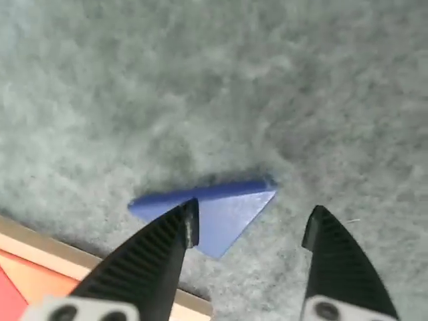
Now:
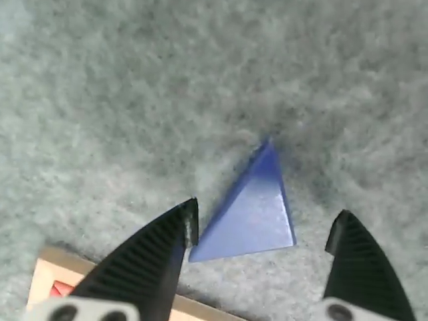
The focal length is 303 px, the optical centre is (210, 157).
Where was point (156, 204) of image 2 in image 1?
[89, 169]
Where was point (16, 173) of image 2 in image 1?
out of view
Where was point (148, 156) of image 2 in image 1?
[80, 118]
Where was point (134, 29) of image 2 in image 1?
out of view
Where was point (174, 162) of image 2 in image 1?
[106, 126]
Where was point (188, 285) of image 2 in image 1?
hidden
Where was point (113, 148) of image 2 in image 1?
[44, 108]
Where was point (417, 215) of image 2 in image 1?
[341, 188]
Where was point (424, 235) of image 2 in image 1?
[348, 208]
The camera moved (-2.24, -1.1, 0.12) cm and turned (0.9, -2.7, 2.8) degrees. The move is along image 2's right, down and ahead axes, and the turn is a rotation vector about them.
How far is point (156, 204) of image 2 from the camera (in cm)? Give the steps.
Match in image 1: (89, 169)
Lens distortion: small
Corrected for the turn = (89, 169) rotated by (-0.9, 2.7, -2.8) degrees = (106, 179)
Shift in x = 106 − 156 = -50 px
Pixels from centre = 106 − 210 = -104 px
Depth = (focal length × move right − pixels from centre × move ahead) ÷ shift = (303 × (-2.24) − (-104) × 0.12) ÷ (-50) = (-678.72 − (-12.48)) ÷ (-50) = -666.24 ÷ (-50) = 13.3 cm
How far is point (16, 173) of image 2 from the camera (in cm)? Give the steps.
Match in image 1: out of view, so can't triangulate
Depth by eye ≈ 14.1 cm
